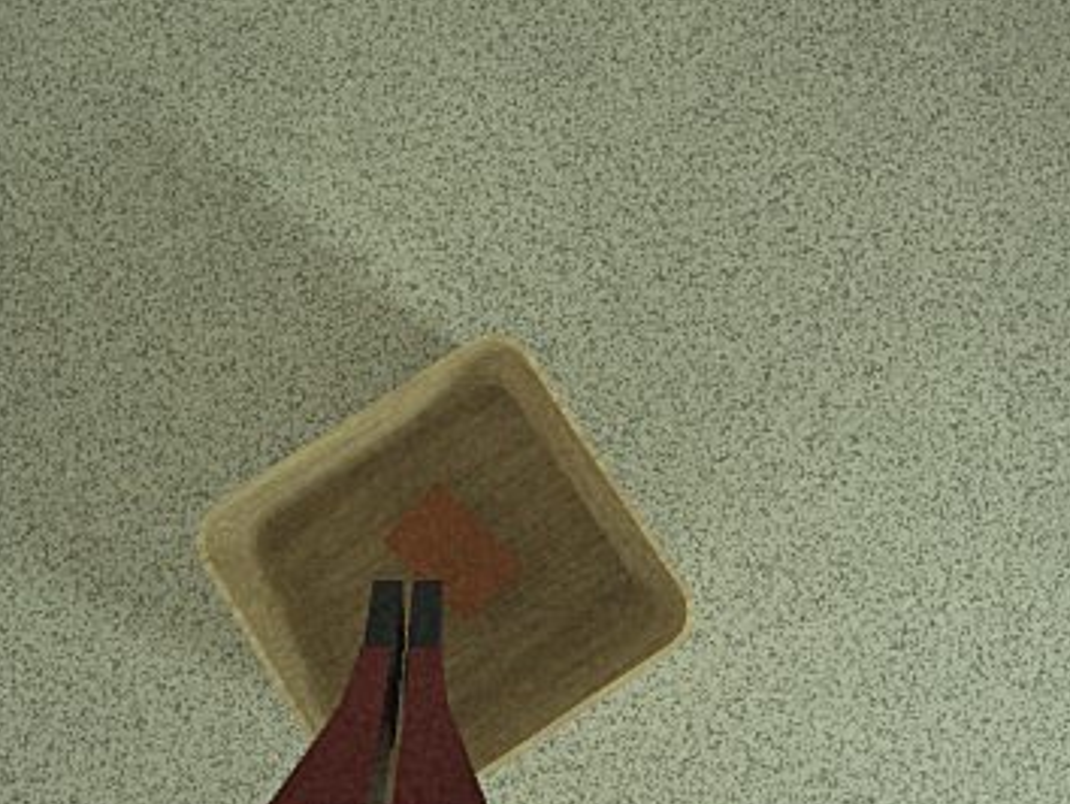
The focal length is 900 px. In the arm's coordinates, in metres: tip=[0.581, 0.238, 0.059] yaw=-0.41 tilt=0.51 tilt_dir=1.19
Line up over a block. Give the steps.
Block: at (451, 551)
Going straight down, the gripper lands at: (432, 582)
Error right in the image ≈ 0.006 m
Error up in the image ≈ 0.010 m
Image right, in the arm's axes = (cos(yaw), sin(yaw)) = (cos(-0.41), sin(-0.41)) = (0.917, -0.399)
Image up, in the arm's axes = (-sin(yaw), cos(yaw)) = (0.399, 0.917)
Move = error right × image right + error up × image up = 0.006 × (0.917, -0.399) + 0.010 × (0.399, 0.917) = (0.009, 0.007) m
New position = tip + move = (0.581, 0.238) + (0.009, 0.007) = (0.590, 0.245) m
Distance to move = √(0.009² + 0.007²) = 0.011 m
Already lined up (within 0.02 m)? 0.011 < 0.02, so yes
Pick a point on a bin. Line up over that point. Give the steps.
Bin: at (512, 488)
Going straight down, the gripper lands at: (432, 582)
Error right in the image ≈ 0.027 m
Error up in the image ≈ 0.033 m
Image right, in the arm's axes = (cos(yaw), sin(yaw)) = (cos(-0.41), sin(-0.41)) = (0.917, -0.399)
Image up, in the arm's axes = (-sin(yaw), cos(yaw)) = (0.399, 0.917)
Move = error right × image right + error up × image up = 0.027 × (0.917, -0.399) + 0.033 × (0.399, 0.917) = (0.038, 0.019) m
New position = tip + move = (0.581, 0.238) + (0.038, 0.019) = (0.619, 0.257) m
Distance to move = √(0.038² + 0.019²) = 0.042 m
Already lined up (within 0.02 m)? 0.042 ≥ 0.02, so no
